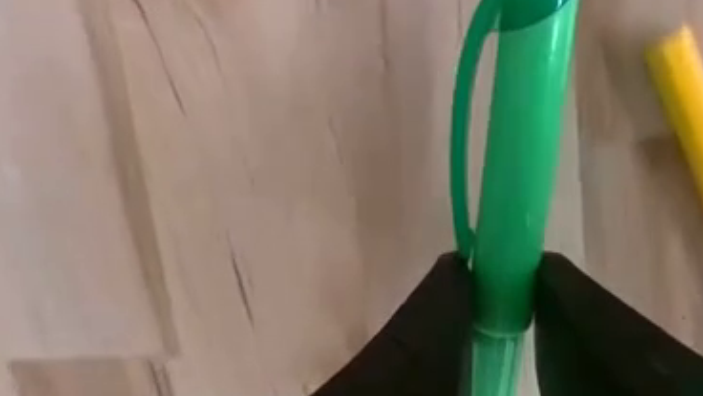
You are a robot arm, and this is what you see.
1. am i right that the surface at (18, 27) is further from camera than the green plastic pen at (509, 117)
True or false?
True.
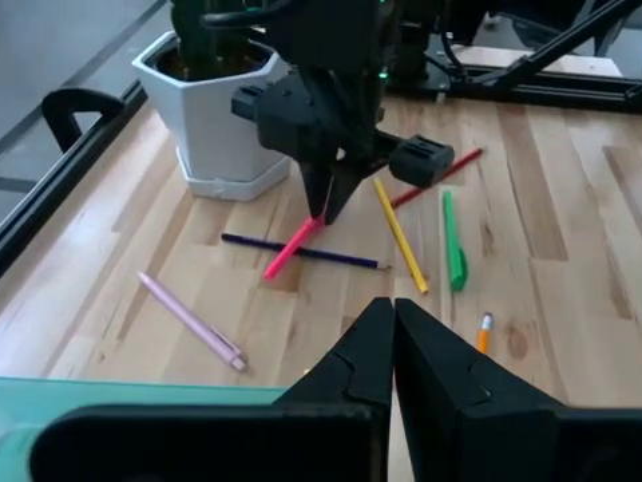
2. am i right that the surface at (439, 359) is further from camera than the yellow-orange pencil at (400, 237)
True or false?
False.
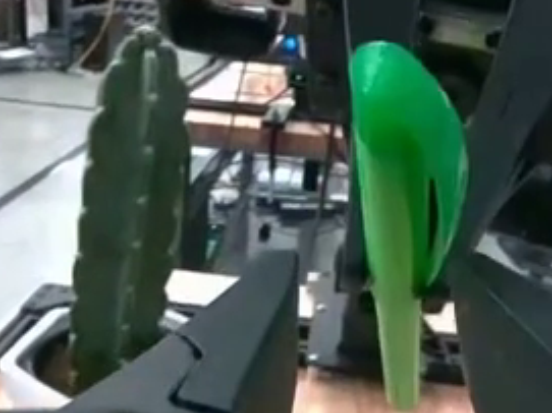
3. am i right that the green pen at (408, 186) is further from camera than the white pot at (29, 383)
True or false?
False.
